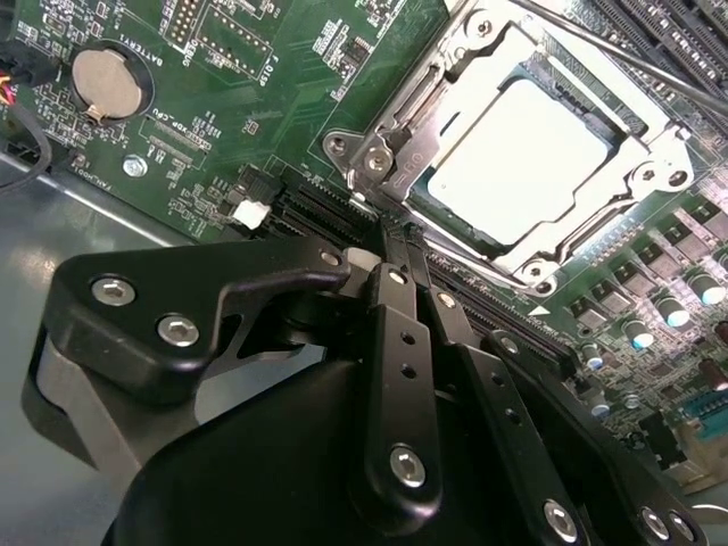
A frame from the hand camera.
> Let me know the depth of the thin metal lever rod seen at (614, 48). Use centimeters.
around 12.1 cm
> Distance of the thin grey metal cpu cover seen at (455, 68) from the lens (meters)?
around 0.123 m
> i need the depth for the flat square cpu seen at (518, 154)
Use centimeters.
around 13.4 cm
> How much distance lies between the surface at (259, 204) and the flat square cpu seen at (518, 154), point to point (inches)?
around 3.1 in
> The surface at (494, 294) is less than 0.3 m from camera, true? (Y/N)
Y
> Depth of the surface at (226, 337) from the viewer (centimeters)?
around 9.2 cm
